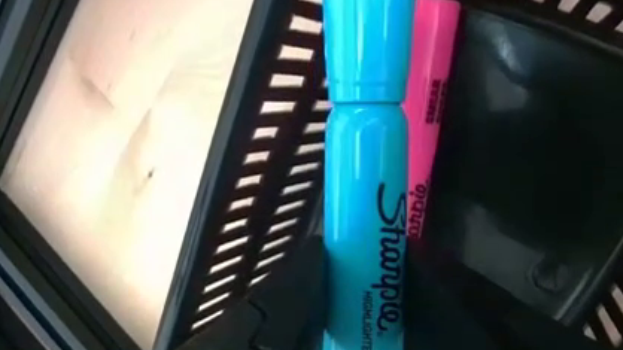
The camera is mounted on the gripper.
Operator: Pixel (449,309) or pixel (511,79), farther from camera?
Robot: pixel (511,79)
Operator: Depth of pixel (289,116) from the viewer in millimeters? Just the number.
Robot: 127
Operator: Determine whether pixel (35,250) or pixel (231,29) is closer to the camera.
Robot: pixel (231,29)
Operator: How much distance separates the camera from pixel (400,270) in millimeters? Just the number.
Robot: 93
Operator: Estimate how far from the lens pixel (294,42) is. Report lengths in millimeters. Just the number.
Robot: 113
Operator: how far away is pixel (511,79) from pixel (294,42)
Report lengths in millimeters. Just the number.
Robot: 63
